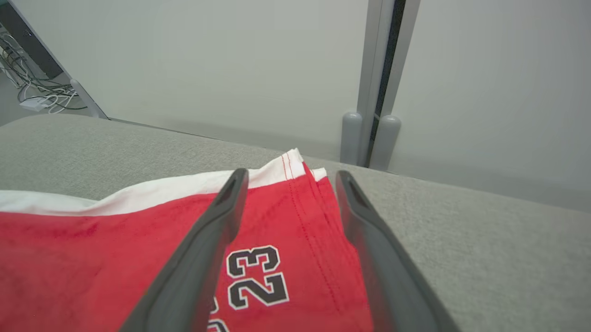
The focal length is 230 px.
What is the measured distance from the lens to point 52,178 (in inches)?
9.46

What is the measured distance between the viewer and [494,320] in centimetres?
12.6

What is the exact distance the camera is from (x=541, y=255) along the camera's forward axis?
0.149 meters

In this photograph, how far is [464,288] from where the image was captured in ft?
0.444

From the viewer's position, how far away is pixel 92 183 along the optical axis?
22.7 centimetres

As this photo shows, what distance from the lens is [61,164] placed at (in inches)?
10.11

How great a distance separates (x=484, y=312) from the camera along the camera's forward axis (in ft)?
0.419
